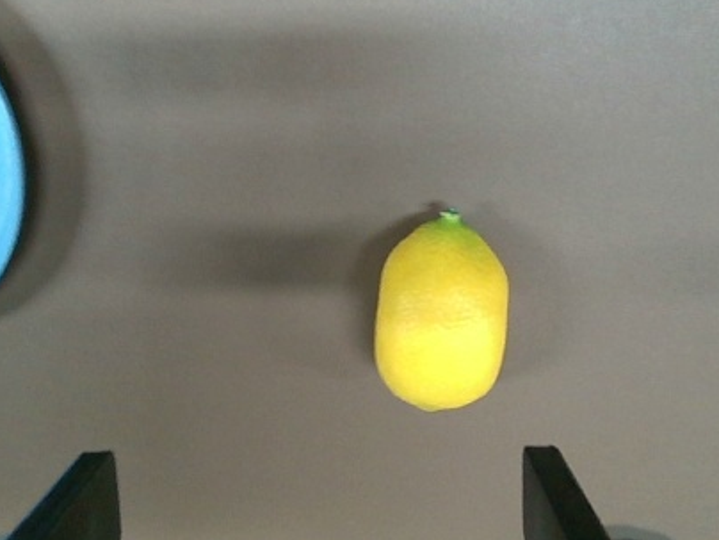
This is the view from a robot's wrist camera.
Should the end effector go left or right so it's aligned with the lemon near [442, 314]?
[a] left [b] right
[b] right
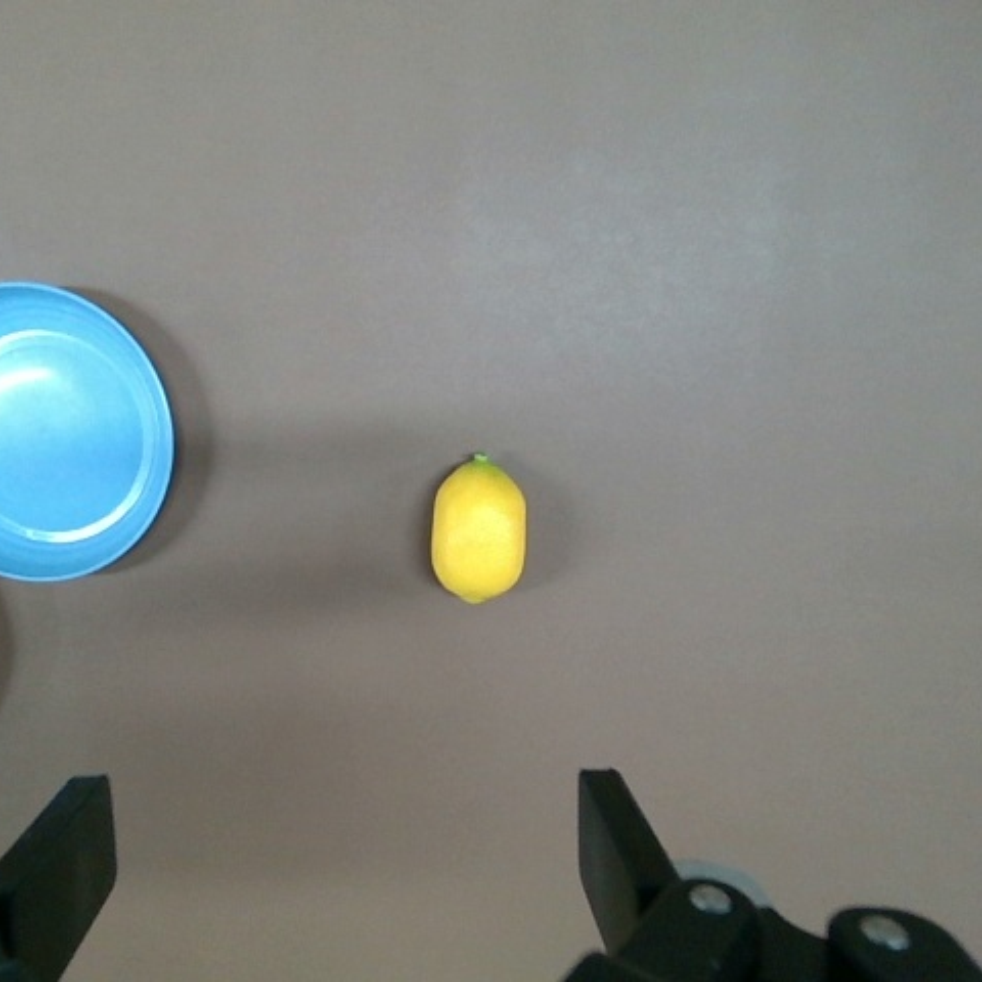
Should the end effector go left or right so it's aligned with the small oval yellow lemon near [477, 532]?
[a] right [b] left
[a] right
